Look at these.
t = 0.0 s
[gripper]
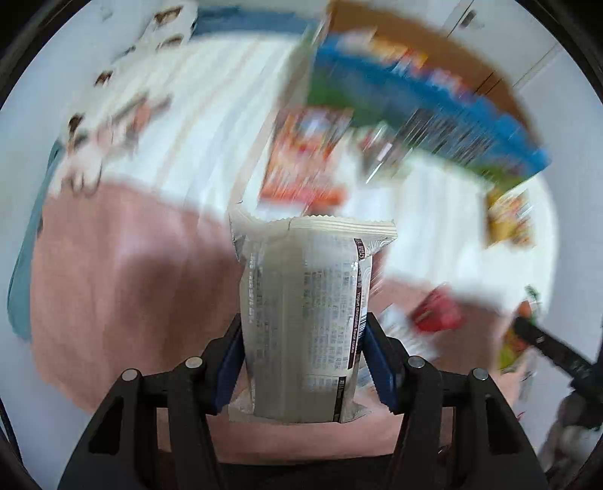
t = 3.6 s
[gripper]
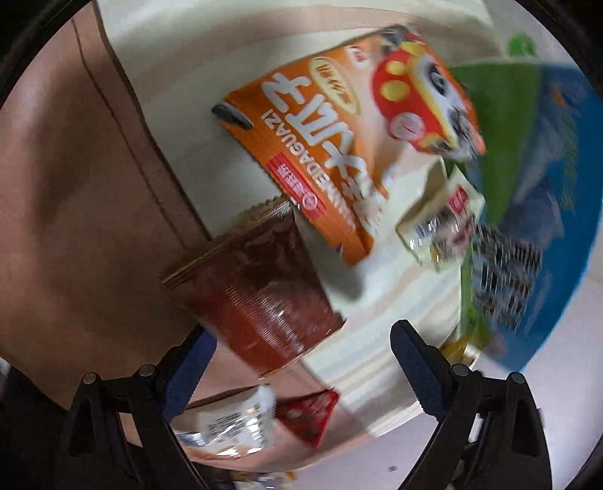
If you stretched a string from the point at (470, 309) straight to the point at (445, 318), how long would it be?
0.034 m
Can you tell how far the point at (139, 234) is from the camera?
0.076 m
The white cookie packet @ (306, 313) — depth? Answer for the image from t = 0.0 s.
0.084 m
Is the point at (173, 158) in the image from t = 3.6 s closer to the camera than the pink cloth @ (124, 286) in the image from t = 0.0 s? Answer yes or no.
yes
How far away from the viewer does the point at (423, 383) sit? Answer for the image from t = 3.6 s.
0.072 m
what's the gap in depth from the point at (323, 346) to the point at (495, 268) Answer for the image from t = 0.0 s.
0.147 m
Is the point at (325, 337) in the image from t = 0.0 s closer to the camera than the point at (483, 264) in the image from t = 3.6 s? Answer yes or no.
yes
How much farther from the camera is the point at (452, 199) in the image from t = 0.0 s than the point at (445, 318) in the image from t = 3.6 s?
0.070 m
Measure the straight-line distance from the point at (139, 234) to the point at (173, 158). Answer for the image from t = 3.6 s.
0.033 m
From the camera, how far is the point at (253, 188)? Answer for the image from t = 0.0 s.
0.208 m
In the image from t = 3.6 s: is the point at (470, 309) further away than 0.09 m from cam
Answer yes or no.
yes
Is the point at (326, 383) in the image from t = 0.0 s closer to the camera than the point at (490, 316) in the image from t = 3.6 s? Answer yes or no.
yes
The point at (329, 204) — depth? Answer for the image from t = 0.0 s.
0.207 m
